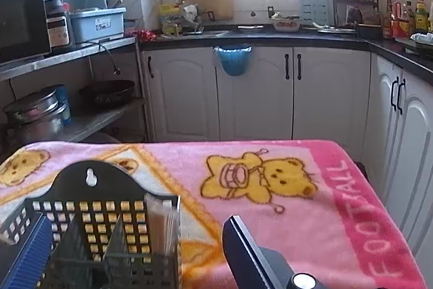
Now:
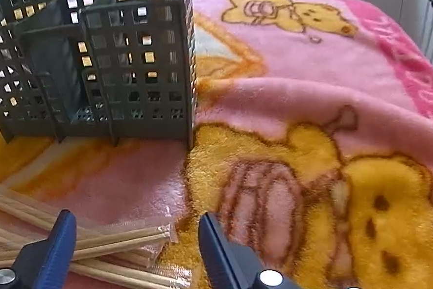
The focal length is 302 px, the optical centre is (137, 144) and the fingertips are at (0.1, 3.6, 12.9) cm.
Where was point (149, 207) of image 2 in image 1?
out of view
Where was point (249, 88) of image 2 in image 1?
[221, 277]
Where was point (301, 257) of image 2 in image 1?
out of view
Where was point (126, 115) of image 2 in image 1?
out of view
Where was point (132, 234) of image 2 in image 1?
out of view
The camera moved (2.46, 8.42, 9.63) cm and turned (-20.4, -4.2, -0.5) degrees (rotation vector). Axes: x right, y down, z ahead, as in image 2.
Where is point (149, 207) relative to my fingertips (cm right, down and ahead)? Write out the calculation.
Match in image 1: out of view, so can't triangulate
Depth ≈ 18.7 cm
Right of the camera = (x - centre x) × depth / focal length = (149 - 137) × 18.7 / 302 = 0.7 cm
Down from the camera = (y - centre y) × depth / focal length = (207 - 144) × 18.7 / 302 = 3.9 cm
Offset = (right, down, depth) - fingertips = (0.7, 3.9, 18.7) - (0.1, 3.6, 12.9) = (0.6, 0.3, 5.8) cm
Would closing now pinch that exact spot? no
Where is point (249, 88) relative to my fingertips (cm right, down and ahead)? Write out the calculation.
Match in image 1: (221, 277)
Lens distortion: too large to triangulate
Depth ≈ 24.7 cm
Right of the camera ≈ 9.8 cm
Down from the camera ≈ -4.9 cm
Offset = (right, down, depth) - fingertips = (9.8, -4.9, 24.7) - (0.1, 3.6, 12.9) = (9.7, -8.5, 11.8) cm
Would closing now pinch that exact spot? no
